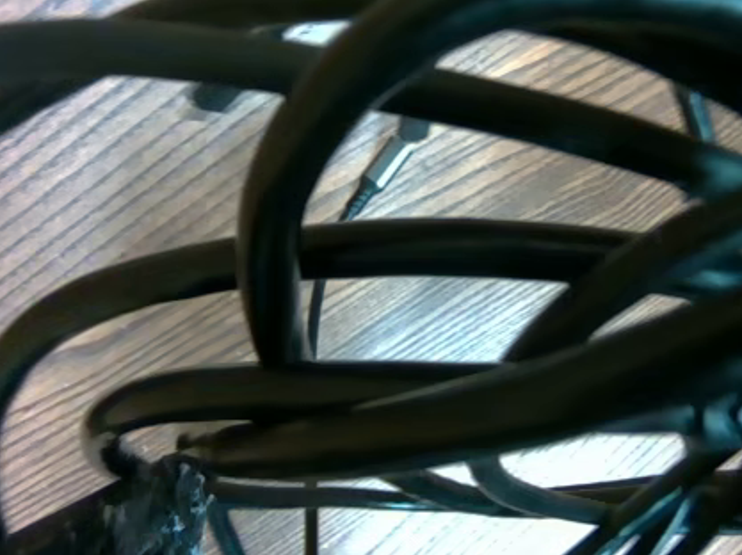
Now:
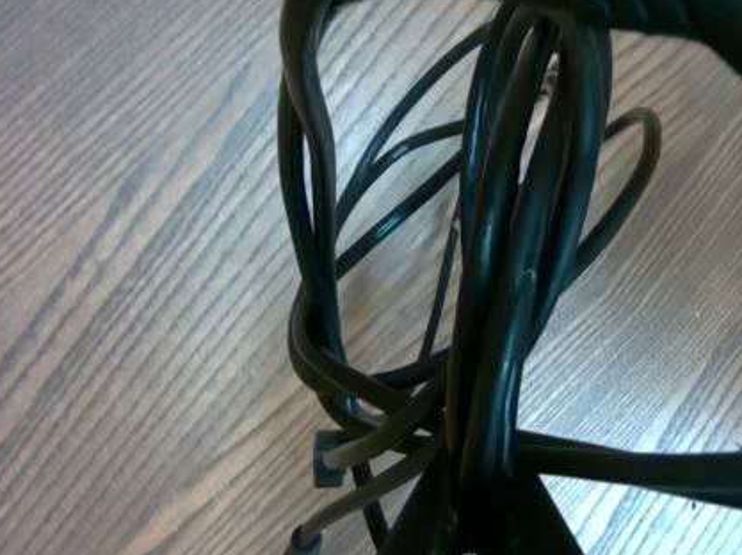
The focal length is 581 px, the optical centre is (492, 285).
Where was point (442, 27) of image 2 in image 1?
out of view
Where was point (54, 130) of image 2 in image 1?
out of view
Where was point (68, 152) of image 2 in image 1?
out of view
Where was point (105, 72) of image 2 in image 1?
out of view
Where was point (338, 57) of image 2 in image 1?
out of view
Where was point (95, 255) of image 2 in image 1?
out of view
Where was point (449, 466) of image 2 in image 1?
on the gripper
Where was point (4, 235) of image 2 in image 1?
out of view
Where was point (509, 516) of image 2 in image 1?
on the gripper
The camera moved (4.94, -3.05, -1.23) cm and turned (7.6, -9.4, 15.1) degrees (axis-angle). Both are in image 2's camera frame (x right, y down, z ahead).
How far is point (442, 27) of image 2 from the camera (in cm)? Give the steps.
Match in image 1: out of view, so can't triangulate
Depth by eye ~ 29.6 cm
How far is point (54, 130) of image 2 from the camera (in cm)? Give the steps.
Match in image 1: out of view, so can't triangulate
Depth by eye ~ 26.6 cm
